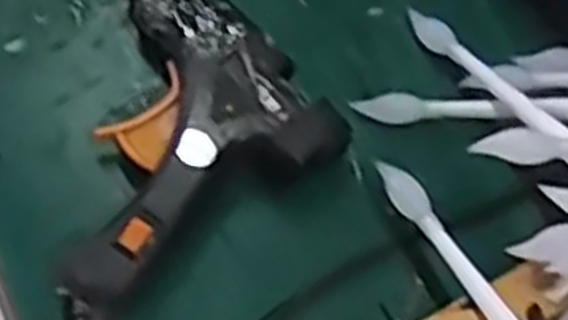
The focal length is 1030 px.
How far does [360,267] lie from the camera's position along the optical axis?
0.353 meters

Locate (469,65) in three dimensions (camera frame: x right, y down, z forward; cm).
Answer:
(6.9, -3.5, 38.5)

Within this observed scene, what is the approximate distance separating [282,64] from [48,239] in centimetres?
10.3

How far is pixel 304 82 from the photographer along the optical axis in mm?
376

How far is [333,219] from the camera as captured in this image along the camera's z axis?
1.176 feet

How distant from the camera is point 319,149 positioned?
35.0 centimetres

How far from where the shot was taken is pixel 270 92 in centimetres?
35.5

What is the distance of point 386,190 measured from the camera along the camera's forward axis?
1.145 feet

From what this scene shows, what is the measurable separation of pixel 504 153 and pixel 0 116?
18.3 cm

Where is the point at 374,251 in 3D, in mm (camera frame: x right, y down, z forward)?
(31, 31, 355)

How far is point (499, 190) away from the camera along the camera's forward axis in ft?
1.178

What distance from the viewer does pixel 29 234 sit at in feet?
1.202

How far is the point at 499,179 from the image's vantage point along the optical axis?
359 millimetres

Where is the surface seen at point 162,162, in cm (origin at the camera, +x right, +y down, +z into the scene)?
(-4.1, 0.1, 34.5)

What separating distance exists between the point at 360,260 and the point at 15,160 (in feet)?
0.427
